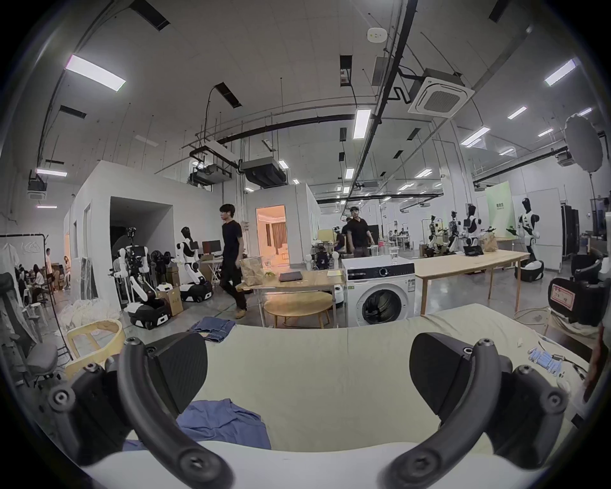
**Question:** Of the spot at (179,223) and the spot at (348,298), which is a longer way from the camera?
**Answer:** the spot at (179,223)

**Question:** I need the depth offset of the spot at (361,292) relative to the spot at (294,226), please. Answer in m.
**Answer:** -5.1 m

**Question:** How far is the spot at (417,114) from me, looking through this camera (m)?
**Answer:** 4.5 m

